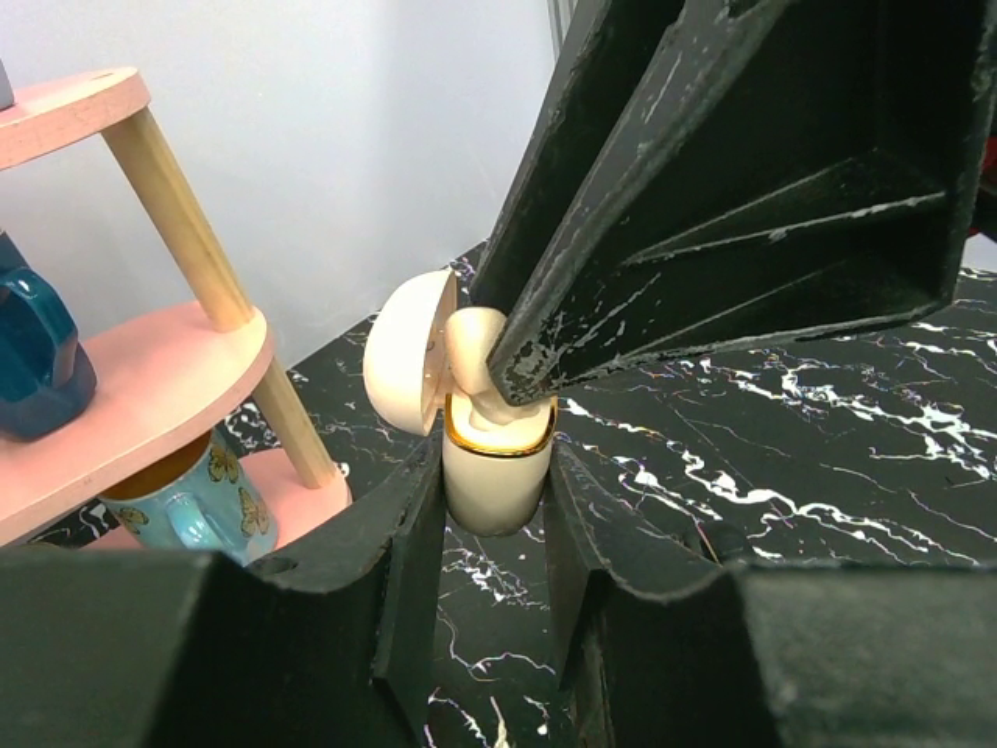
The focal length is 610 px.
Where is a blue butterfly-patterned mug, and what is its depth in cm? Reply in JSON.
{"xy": [195, 499], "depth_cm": 39.7}
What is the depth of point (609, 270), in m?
0.10
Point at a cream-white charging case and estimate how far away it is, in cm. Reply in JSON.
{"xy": [496, 466], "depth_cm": 11.5}
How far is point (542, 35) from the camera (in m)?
0.86
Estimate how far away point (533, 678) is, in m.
0.39
